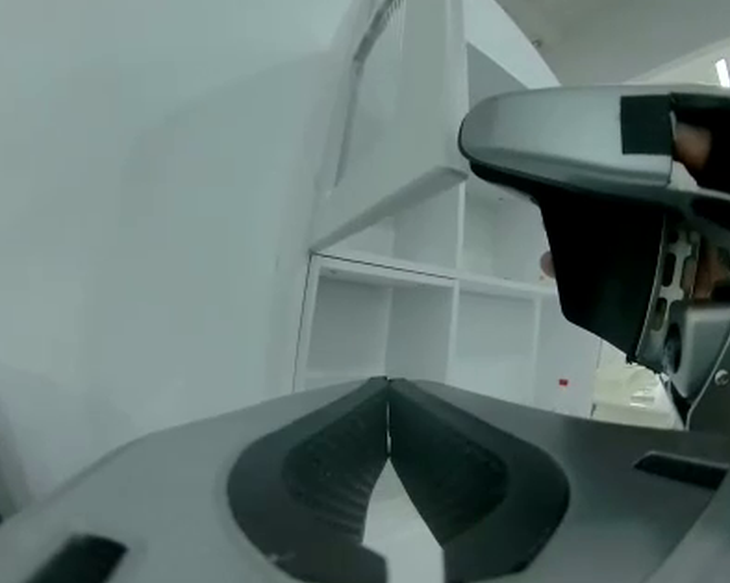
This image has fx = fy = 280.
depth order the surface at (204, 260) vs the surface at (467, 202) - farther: surface at (467, 202)
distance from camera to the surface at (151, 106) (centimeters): 46
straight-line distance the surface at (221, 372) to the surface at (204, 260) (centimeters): 24
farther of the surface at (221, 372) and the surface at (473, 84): surface at (473, 84)
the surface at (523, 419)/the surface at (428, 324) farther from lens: surface at (428, 324)
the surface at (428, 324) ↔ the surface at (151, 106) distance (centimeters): 78
